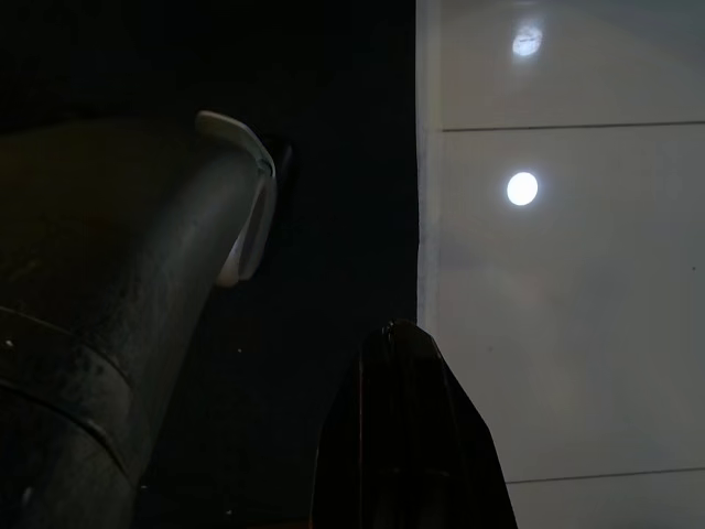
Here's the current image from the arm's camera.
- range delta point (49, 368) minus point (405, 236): -0.603 metres
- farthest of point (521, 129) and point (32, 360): point (521, 129)
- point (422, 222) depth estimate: 0.674 metres
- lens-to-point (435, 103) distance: 0.640 metres
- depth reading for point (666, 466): 0.850 metres
